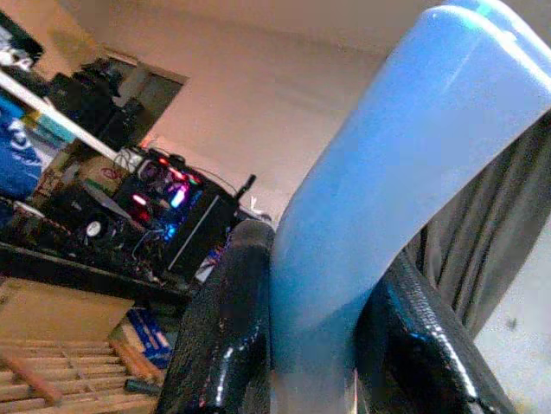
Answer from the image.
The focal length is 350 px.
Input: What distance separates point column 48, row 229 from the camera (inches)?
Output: About 41.4 in.
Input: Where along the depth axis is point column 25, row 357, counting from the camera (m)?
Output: About 0.849 m.
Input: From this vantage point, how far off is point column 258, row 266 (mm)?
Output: About 69 mm.
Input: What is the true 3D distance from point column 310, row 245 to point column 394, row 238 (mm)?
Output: About 14 mm.
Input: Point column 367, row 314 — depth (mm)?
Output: About 66 mm.
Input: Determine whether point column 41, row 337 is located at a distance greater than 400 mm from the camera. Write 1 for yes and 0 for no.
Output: 1
